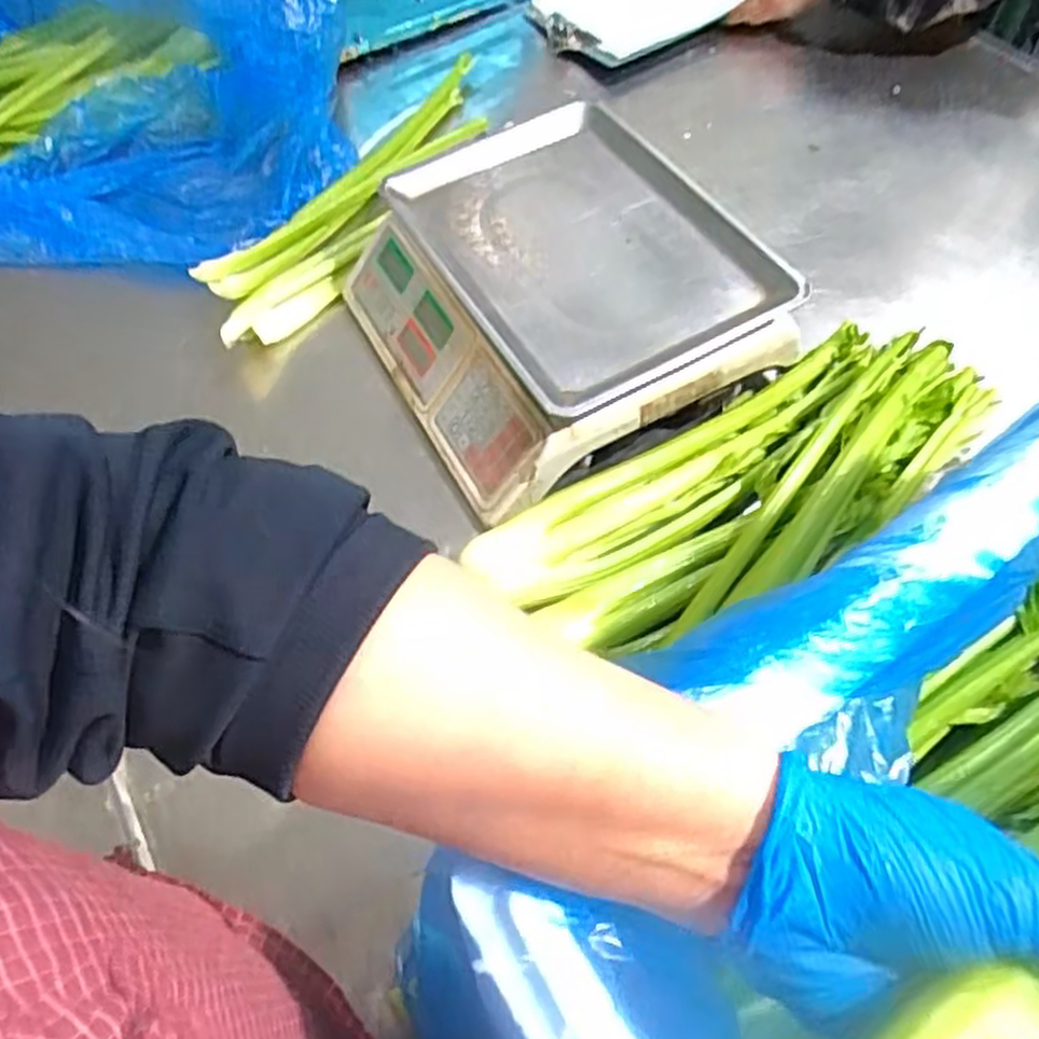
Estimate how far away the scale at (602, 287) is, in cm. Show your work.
Opposite edges: (439, 458), (788, 263)
Actual size ≈ 36.1 cm
Size in pixels = √((788 - 439)² + (458 - 263)²) = 400 px
Focal length ≈ 830 px
Distance from the camera = focal length · actual size / size in pixels = 830 · 36.1 / 400 = 74.9 cm
